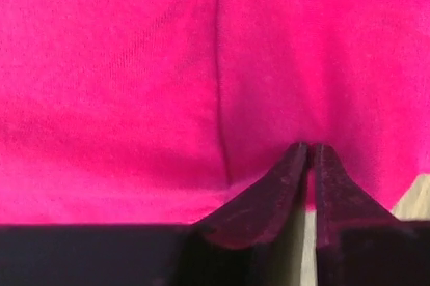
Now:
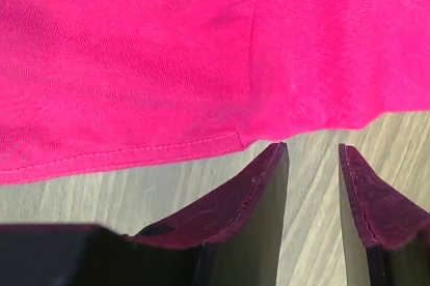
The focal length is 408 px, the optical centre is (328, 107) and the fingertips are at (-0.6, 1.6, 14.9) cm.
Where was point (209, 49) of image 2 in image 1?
[165, 122]
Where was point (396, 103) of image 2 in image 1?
out of view
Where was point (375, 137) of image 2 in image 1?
[411, 206]
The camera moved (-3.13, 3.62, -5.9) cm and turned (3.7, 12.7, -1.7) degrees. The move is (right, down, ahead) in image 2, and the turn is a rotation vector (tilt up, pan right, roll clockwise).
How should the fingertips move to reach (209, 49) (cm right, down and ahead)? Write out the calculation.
Same point in image 1: (165, 122)
Lens distortion: small
Corrected for the turn = (165, 122) rotated by (-3.7, -12.7, 1.7) degrees = (46, 145)
Parallax in x = 46 − 209 = -163 px
Pixels from centre = 46 − 328 = -282 px
Depth = (focal length × move right − pixels from centre × move ahead) / parallax = (408 × (-3.13) − (-282) × (-5.9)) / (-163) = (-1277.04 − 1663.8) / (-163) = -2940.84 / (-163) = 18.0 cm
Right of the camera = (x − centre x) × depth / focal length = (209 − 328) × 18.0 / 408 = -5.2 cm
Down from the camera = (y − centre y) × depth / focal length = (49 − 107) × 18.0 / 408 = -2.6 cm
From the fingertips = (right, down, depth) − fingertips = (-5.2, -2.6, 18.0) − (-0.6, 1.6, 14.9) = (-4.6, -4.2, 3.1) cm
If I closed now, would that point be between the fingertips? no
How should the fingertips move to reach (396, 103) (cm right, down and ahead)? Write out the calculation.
Same point in image 1: out of view, so can't triangulate
Depth ≈ 22.4 cm
Right of the camera = (x − centre x) × depth / focal length = (396 − 328) × 22.4 / 408 = 3.7 cm
Down from the camera = (y − centre y) × depth / focal length = (103 − 107) × 22.4 / 408 = -0.2 cm
From the fingertips = (right, down, depth) − fingertips = (3.7, -0.2, 22.4) − (-0.6, 1.6, 14.9) = (4.3, -1.8, 7.5) cm
If I closed now, would that point be between the fingertips? no
